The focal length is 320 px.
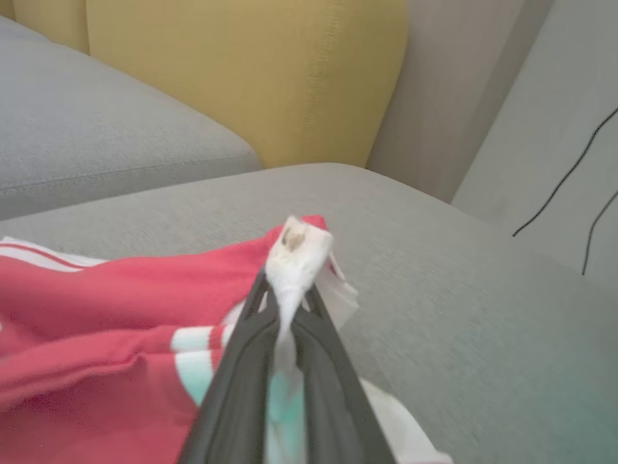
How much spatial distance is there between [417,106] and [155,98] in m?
0.593

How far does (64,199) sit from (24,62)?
539 mm

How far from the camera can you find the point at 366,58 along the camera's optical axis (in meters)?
0.627

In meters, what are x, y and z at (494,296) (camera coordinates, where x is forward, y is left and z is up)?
(0.305, -0.173, -0.061)

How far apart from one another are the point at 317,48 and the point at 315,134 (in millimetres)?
148

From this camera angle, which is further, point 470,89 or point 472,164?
point 472,164

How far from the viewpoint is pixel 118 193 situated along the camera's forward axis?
0.417 m

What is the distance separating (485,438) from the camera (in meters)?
0.172

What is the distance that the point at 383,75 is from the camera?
696mm

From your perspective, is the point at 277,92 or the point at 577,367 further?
the point at 277,92

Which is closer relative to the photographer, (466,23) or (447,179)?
(466,23)

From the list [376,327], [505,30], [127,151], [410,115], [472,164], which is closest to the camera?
[376,327]

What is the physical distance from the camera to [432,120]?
75.0 centimetres

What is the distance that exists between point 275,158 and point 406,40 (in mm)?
387

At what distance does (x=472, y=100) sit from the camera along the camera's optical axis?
693 mm

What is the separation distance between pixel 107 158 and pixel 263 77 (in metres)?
0.350

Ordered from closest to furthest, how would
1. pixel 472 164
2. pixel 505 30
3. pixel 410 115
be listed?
pixel 505 30, pixel 410 115, pixel 472 164

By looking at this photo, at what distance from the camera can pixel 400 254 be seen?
12.41 inches

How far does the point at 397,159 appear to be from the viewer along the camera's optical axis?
2.691 feet

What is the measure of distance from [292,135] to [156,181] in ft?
0.946

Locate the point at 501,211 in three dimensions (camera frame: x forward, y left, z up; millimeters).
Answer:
(945, -550, 57)

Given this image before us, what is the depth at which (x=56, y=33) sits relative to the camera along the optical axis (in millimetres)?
1285

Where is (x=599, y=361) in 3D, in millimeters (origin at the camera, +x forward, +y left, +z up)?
(279, -254, -113)
